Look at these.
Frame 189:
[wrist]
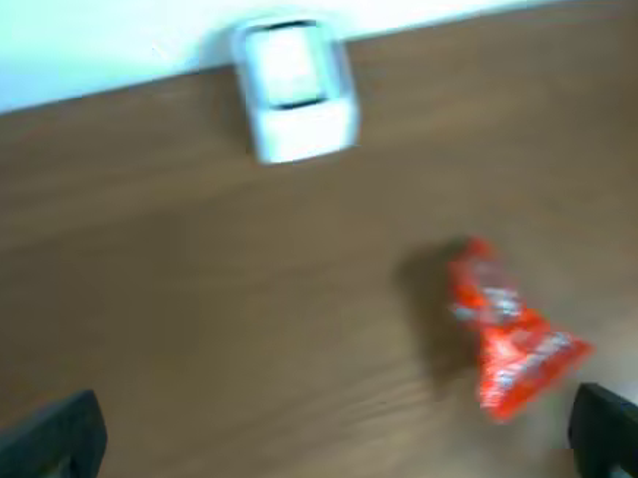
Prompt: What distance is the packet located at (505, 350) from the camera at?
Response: 0.410 m or so.

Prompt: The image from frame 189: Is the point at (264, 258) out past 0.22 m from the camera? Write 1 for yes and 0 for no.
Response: 1

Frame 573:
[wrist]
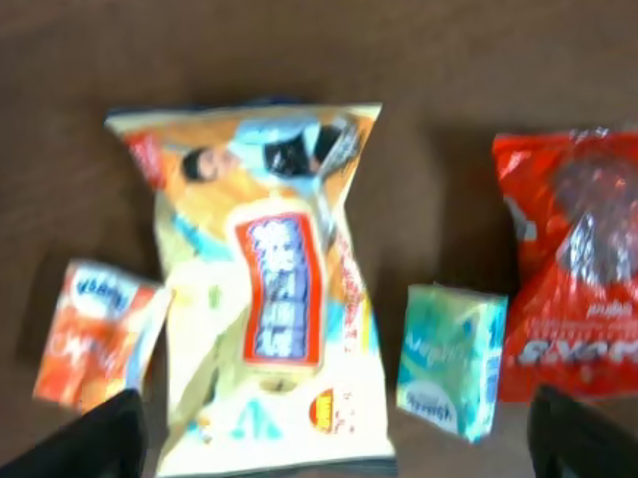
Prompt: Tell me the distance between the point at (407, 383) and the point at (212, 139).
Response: About 0.170 m apart.

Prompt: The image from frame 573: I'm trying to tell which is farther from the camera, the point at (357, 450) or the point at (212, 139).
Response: The point at (357, 450) is further.

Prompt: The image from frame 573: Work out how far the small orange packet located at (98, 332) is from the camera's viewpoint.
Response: Looks like 0.252 m.

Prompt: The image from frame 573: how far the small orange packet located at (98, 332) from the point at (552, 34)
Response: Around 0.318 m.

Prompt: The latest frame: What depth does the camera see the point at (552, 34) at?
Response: The camera is 0.290 m from the point at (552, 34).

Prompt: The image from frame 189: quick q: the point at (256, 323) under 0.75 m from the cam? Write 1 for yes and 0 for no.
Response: 1

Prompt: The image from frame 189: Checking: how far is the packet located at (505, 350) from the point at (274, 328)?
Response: Around 0.213 m, point to point.

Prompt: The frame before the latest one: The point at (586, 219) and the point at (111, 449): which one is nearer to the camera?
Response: the point at (111, 449)

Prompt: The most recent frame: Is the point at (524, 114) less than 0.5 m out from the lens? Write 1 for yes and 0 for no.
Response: 1

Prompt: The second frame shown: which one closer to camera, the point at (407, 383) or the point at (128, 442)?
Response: the point at (128, 442)

